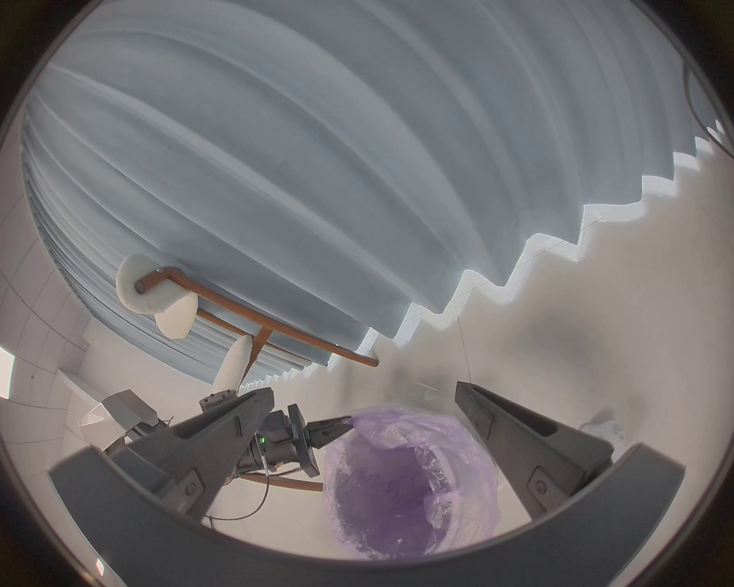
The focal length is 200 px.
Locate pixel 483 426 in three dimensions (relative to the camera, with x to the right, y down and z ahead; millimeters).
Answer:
(51, 58, 69)

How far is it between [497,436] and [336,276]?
478 millimetres

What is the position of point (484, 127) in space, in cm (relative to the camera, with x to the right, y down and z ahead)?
(21.1, -29.8, 25.4)

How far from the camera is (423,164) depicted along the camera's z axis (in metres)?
0.267

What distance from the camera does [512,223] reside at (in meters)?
0.371

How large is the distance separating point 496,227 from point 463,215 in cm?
10.0

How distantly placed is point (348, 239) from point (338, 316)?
376 millimetres

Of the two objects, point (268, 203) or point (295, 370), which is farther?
point (295, 370)

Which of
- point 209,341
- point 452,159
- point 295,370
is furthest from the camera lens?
point 295,370

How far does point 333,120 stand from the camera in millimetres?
270

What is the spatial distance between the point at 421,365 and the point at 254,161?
616 millimetres

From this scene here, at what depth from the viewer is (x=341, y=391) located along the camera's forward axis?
0.736 m

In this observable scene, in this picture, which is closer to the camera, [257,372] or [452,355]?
[452,355]

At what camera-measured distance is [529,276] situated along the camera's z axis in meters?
0.414

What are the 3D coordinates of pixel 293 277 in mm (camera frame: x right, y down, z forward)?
(-178, -41, 463)

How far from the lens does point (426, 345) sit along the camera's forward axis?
56.4cm

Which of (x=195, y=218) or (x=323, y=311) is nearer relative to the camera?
(x=195, y=218)

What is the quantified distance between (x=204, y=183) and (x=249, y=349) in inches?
16.11

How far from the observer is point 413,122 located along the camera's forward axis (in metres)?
0.226

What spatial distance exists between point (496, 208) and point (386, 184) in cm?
23.1

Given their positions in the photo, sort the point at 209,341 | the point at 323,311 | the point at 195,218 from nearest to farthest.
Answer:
the point at 195,218
the point at 323,311
the point at 209,341

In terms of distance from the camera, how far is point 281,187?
297mm

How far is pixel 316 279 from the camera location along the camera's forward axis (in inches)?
19.22
